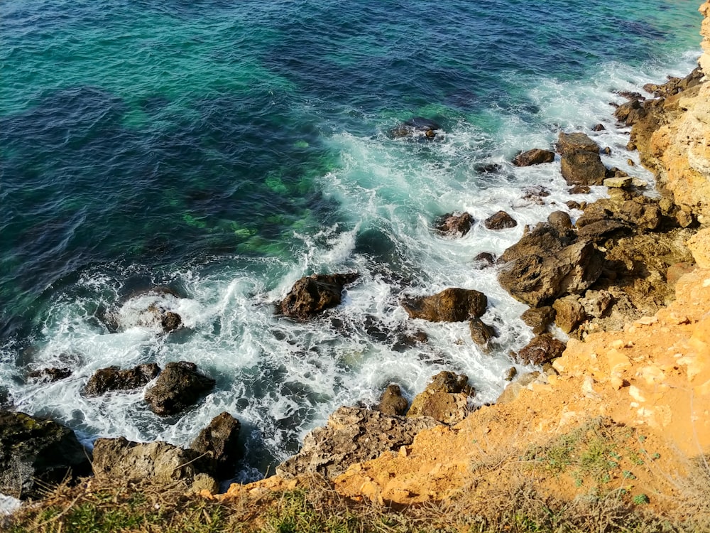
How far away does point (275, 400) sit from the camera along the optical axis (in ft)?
73.7

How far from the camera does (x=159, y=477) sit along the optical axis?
684 inches

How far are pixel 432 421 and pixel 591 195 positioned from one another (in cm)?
2266

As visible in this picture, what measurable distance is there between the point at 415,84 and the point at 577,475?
39.8m

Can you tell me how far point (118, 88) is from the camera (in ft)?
137

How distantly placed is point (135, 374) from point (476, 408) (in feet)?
50.8

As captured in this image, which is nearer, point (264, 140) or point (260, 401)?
point (260, 401)

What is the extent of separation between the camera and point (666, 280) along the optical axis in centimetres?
2627

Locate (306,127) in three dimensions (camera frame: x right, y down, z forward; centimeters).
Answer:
(-393, -1120, 3975)

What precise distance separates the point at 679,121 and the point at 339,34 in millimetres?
33539

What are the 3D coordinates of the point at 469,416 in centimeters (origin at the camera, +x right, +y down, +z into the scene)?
(394, 514, 1694)

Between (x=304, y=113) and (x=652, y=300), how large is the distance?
29.1 metres

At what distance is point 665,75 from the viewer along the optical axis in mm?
49906

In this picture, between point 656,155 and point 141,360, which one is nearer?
point 141,360

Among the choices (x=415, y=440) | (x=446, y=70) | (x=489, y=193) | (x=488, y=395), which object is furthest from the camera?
(x=446, y=70)

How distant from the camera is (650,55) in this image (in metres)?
54.3

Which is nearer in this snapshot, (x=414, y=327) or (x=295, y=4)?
(x=414, y=327)

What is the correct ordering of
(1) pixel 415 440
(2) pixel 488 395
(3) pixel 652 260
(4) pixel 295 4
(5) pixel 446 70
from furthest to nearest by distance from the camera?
(4) pixel 295 4
(5) pixel 446 70
(3) pixel 652 260
(2) pixel 488 395
(1) pixel 415 440

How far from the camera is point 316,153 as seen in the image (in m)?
37.3

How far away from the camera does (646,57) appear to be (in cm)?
5353

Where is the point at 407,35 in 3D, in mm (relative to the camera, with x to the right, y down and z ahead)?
(5655, -25044, 53375)

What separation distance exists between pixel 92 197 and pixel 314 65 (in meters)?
25.4

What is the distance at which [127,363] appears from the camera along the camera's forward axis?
2353cm
